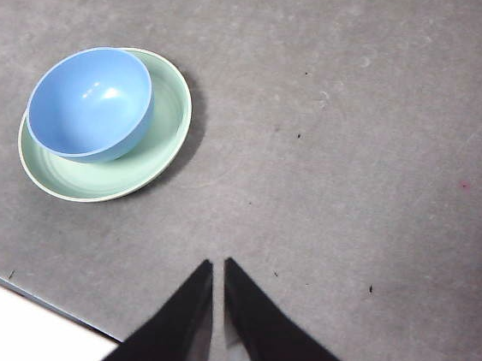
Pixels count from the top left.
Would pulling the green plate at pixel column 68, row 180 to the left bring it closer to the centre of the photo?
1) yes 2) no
2
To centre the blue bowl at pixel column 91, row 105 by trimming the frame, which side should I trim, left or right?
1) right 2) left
1
